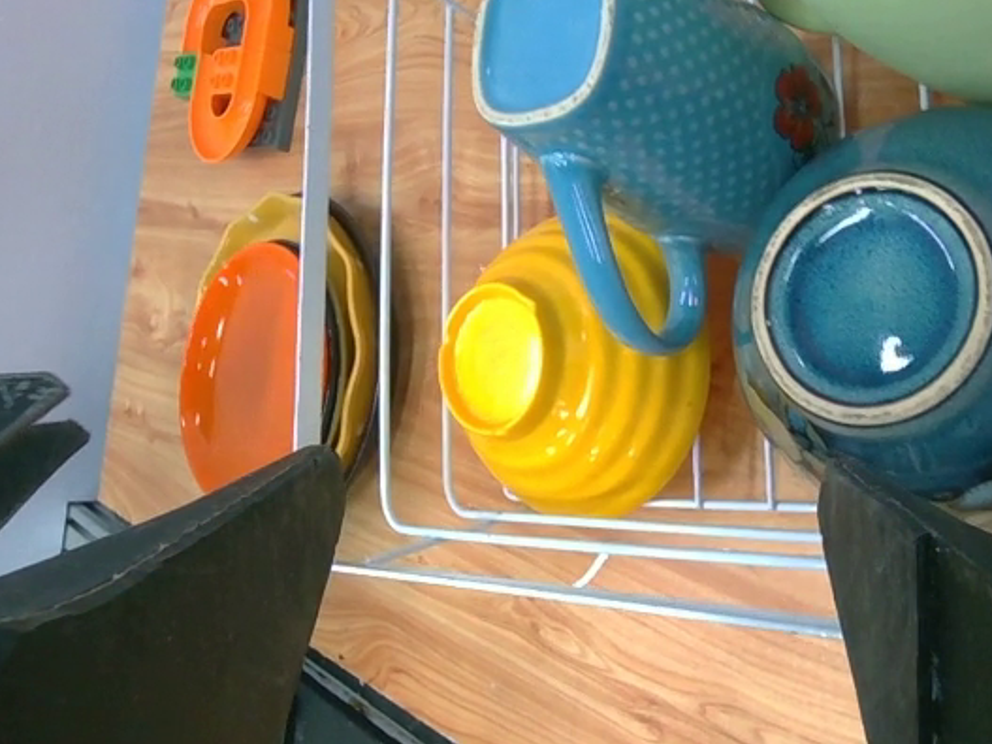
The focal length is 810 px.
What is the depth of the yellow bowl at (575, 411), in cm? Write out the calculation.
Actual size ~ 10.1 cm
Edge pixels: (460, 300), (677, 466)
Size in the image = sqrt((677 - 460)**2 + (466 - 300)**2) = 273 px
Depth = focal length * actual size / size in the image = 810 * 10.1 / 273 = 30.0 cm
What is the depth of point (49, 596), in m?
0.08
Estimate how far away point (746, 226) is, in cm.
26.4
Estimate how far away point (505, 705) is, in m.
0.38
